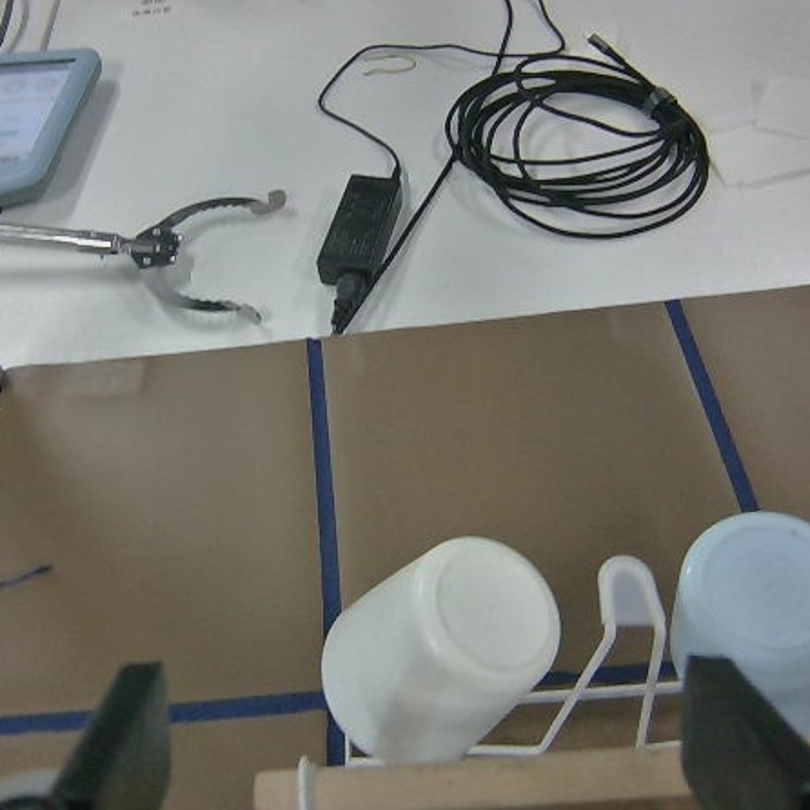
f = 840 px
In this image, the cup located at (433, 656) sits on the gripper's right.
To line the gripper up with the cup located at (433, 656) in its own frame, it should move 13 mm right and 51 mm down.
